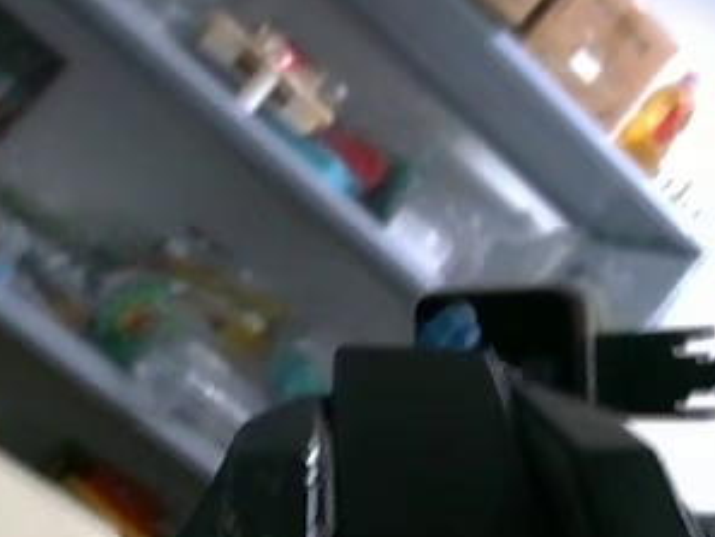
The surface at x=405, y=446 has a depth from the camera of 8.8 centimeters.
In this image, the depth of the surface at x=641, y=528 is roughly 6.9 centimeters.
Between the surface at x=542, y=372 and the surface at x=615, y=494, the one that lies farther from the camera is the surface at x=542, y=372.
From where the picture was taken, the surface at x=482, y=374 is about 9.9 centimeters away.
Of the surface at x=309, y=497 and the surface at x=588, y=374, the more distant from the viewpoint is the surface at x=588, y=374.
